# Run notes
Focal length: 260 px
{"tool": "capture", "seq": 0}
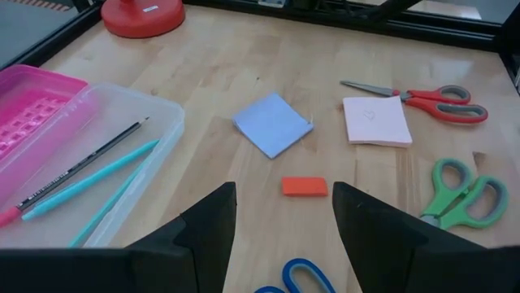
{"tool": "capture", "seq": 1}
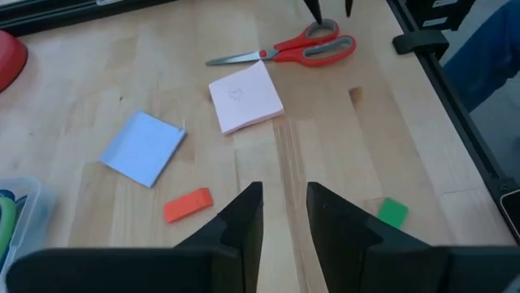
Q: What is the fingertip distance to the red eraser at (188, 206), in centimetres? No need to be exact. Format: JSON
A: {"estimate_cm": 18}
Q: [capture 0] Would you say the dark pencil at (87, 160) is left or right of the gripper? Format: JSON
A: {"estimate": "left"}
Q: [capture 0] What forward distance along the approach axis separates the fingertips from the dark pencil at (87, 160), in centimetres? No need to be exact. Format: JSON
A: {"estimate_cm": 17}
